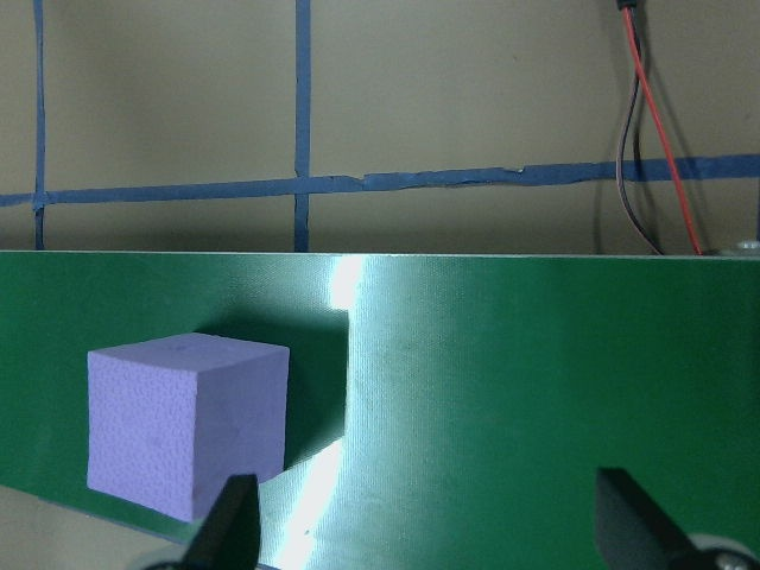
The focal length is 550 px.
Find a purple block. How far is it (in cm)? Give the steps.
Pixel: (188, 406)
Edge pixels: (90, 427), (284, 427)
Apparent size = 284 - 90 = 194 px
Actual size ≈ 8.1 cm
Depth = focal length * actual size / apparent size = 550 * 8.1 / 194 = 23.0 cm
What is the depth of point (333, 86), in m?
0.325
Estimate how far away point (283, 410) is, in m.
0.256
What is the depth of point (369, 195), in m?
0.317
